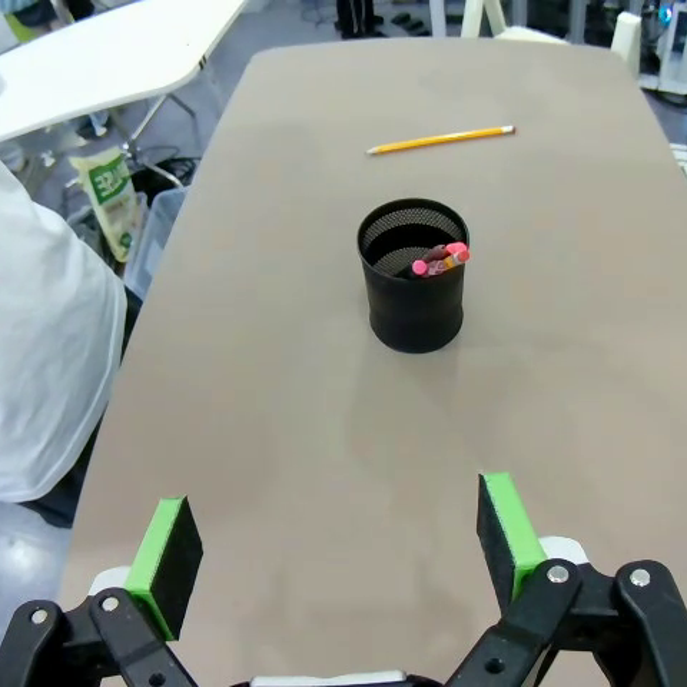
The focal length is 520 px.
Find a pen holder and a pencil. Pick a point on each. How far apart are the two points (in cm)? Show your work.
Pen holder: pixel (417, 314), depth ≈ 38.8 cm
Pencil: pixel (500, 129), depth ≈ 55.7 cm
Offset across the image ≈ 27.5 cm
Depth offset = 55.7 − 38.8 = 16.9 cm
Distance = √(offset across the image² + depth offset²) = √(27.5² + 16.9²) = 32.3 cm
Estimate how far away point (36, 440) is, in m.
0.512
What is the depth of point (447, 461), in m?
0.383
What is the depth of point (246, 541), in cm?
37.7
